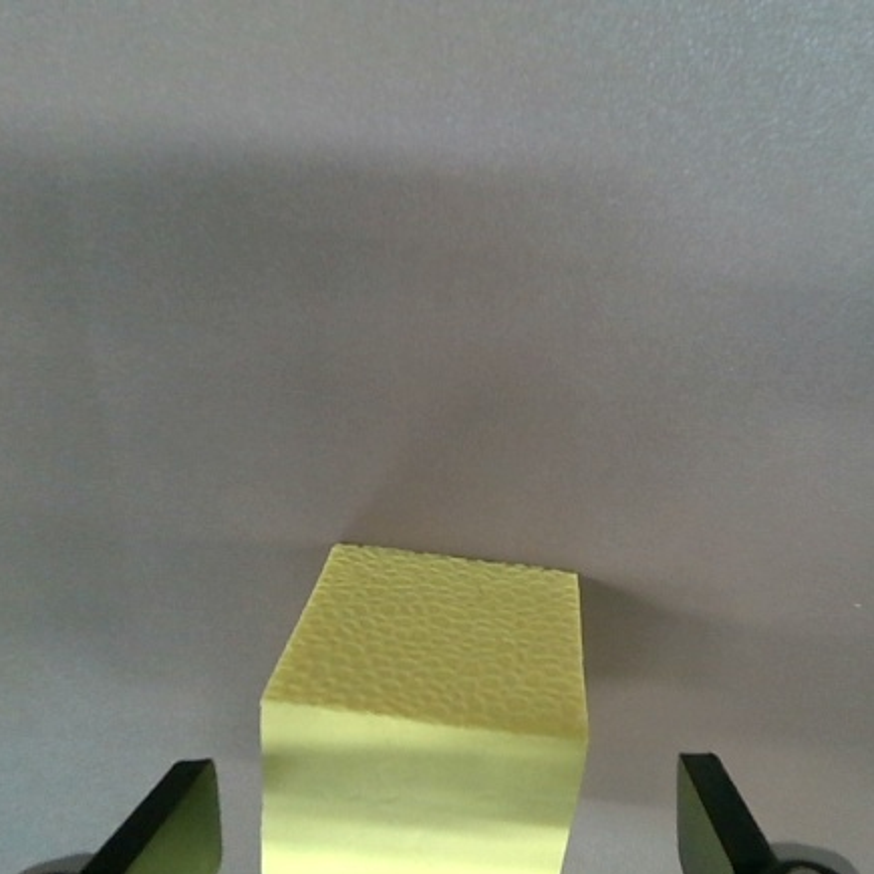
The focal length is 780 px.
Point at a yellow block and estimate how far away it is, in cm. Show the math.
Location: (425, 725)
Edge pixels: (263, 731), (582, 769)
Span in the image = √((582 − 263)² + (769 − 731)²) = 321 px
Actual span ≈ 5.7 cm
Depth = focal length × actual span ÷ span in the image = 780 × 5.7 ÷ 321 = 13.9 cm
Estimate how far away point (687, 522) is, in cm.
18.4
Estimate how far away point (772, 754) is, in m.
0.211
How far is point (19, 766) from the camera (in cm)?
22.6
